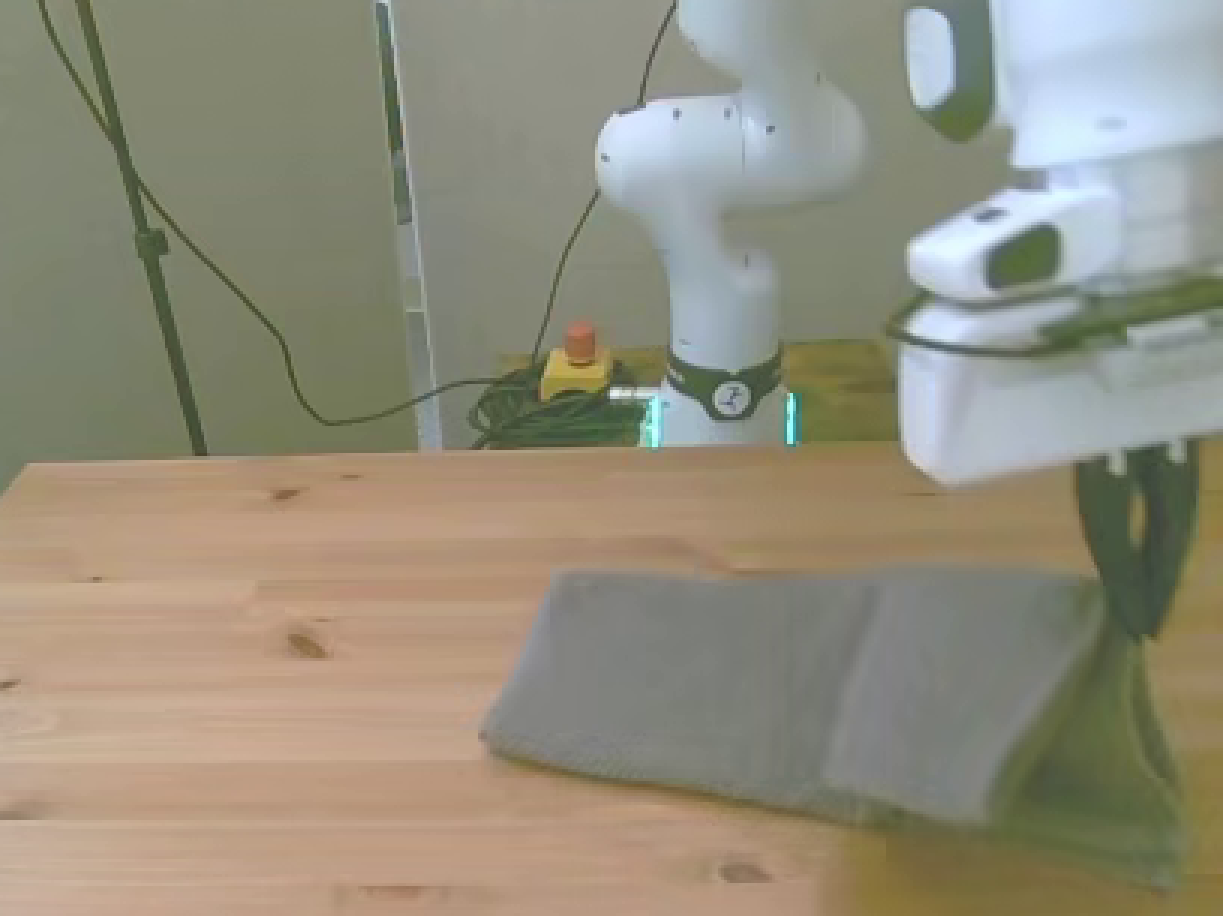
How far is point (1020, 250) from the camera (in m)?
0.470
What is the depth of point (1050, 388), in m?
0.504
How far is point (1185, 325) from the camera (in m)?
0.501
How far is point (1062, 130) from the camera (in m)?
0.469
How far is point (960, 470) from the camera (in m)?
0.513
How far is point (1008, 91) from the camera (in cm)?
50.2
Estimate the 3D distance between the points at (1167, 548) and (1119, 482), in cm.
4.2
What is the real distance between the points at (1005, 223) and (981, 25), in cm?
8.7
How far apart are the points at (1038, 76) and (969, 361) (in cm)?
11.4
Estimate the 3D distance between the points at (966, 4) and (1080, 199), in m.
0.104
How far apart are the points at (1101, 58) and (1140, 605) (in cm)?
24.2
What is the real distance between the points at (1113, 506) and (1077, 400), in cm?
5.7
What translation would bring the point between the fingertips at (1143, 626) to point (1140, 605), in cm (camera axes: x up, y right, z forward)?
1.1, -0.9, -1.5
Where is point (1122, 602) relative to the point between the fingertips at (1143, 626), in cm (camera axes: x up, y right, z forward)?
1.2, -1.5, -1.0
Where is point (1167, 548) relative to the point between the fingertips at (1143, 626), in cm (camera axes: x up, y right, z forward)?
3.7, -0.1, -2.4
